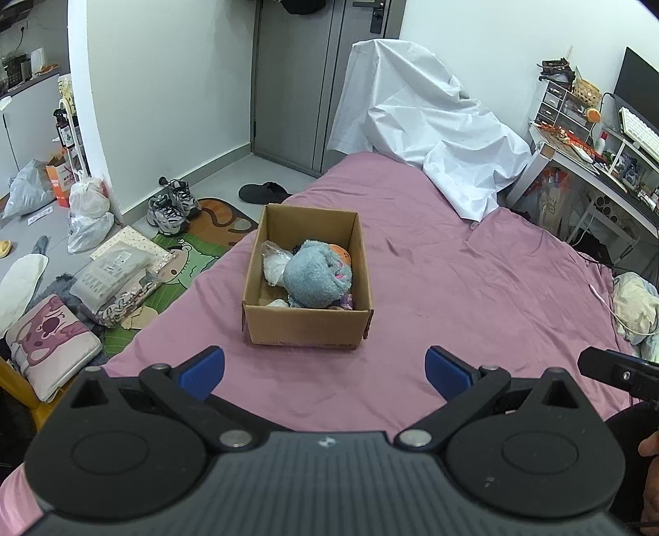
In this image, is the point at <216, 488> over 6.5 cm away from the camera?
no
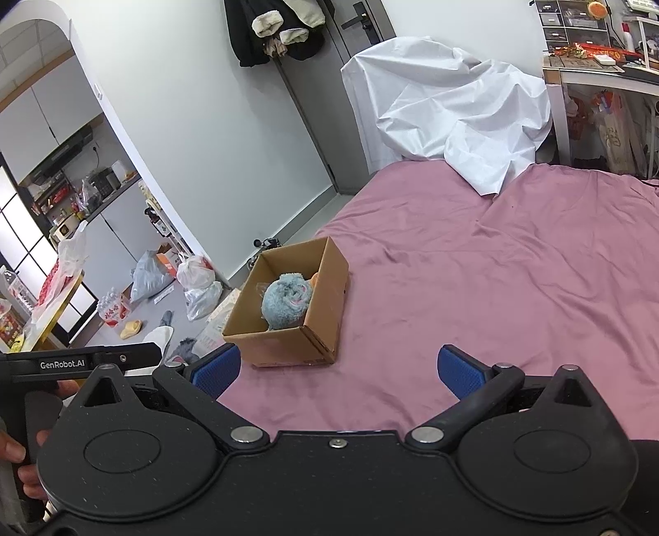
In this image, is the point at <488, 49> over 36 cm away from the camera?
yes
